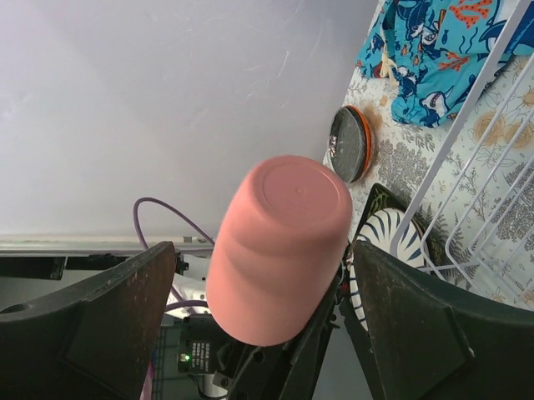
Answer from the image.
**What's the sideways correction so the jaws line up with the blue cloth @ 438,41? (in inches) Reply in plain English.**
I need to move sideways to line up with the blue cloth @ 438,41, and the move is 7.9 inches to the right.

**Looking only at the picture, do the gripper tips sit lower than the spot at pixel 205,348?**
No.

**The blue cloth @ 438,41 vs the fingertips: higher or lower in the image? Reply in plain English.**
The blue cloth @ 438,41 is higher in the image.

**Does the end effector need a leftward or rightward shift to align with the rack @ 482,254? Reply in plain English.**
To line up with the rack @ 482,254, the gripper must shift right.

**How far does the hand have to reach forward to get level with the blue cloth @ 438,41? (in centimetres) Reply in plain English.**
The remaining forward travel before the fingers are even with the blue cloth @ 438,41 is 31.1 centimetres.

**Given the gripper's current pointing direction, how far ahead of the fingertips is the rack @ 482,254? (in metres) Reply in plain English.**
The remaining forward travel before the fingers are even with the rack @ 482,254 is 0.119 metres.

